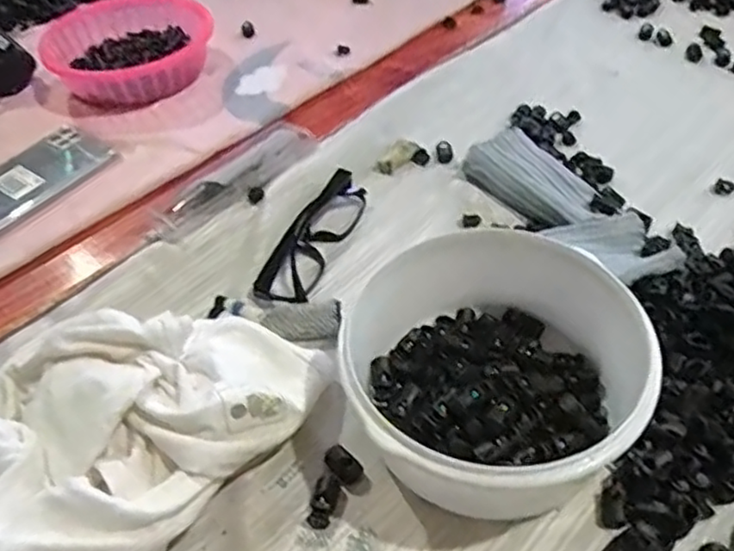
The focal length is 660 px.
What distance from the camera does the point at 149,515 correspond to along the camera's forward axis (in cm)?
32.7

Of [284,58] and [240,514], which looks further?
[284,58]

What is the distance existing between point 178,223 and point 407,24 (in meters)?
0.425

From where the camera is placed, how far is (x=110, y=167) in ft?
1.984

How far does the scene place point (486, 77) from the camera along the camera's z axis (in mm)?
649

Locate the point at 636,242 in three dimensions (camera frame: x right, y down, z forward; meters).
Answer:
(0.189, -0.023, 0.464)

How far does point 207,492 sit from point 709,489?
26.7 centimetres

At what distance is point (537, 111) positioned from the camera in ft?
1.967

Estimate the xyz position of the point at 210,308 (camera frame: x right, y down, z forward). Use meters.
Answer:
(-0.112, 0.024, 0.476)

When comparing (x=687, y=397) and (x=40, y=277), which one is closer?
(x=687, y=397)

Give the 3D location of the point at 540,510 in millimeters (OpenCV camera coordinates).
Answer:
(93, 127, 356)

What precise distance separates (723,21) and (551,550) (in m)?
0.618

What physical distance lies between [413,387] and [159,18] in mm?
593

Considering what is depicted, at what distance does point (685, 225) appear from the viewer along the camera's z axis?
49.2 cm

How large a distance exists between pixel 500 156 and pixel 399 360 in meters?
0.212

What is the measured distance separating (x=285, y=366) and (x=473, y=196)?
23.0cm

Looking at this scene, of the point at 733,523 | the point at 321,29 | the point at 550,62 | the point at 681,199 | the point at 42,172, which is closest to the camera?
the point at 733,523

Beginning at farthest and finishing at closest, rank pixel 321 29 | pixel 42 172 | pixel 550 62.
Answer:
pixel 321 29, pixel 550 62, pixel 42 172

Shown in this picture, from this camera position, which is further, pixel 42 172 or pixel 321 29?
pixel 321 29

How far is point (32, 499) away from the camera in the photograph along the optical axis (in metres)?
0.324

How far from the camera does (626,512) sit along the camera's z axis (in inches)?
13.59

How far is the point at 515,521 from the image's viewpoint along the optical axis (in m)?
0.354

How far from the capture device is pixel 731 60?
645mm
